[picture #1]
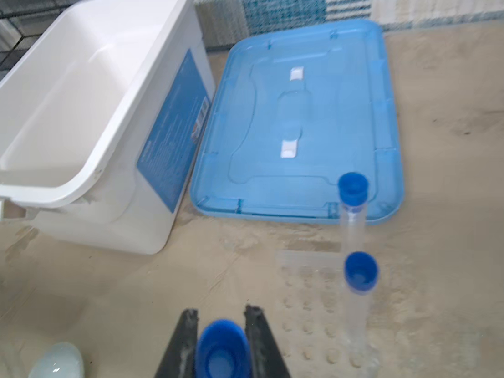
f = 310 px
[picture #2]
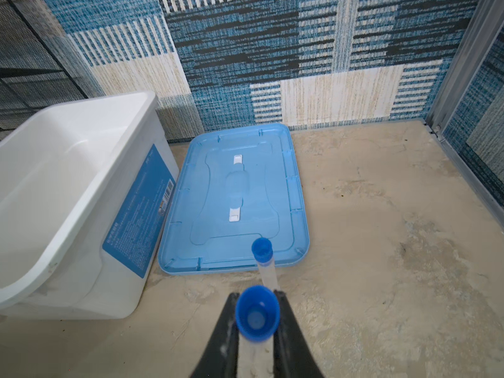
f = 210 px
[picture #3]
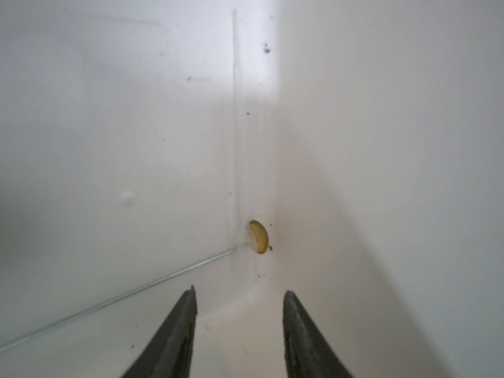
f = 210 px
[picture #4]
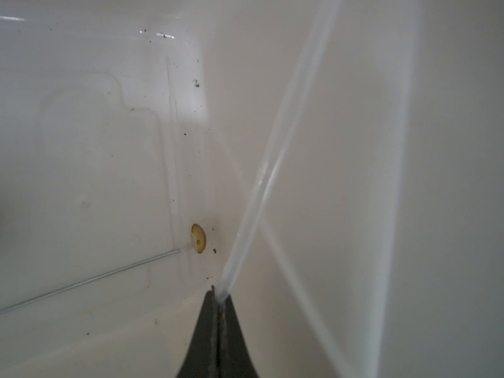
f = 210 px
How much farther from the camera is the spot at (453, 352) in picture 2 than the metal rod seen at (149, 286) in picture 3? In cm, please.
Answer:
11.7 cm
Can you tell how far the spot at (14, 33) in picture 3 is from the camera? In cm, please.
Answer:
6.3 cm
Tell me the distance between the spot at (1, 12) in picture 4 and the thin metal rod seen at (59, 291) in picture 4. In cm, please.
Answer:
14.0 cm
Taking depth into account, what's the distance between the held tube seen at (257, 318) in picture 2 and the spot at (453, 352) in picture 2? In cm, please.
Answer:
29.2 cm
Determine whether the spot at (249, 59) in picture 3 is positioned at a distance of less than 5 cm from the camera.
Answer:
no
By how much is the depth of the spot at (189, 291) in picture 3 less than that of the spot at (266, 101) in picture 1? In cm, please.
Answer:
36.8 cm
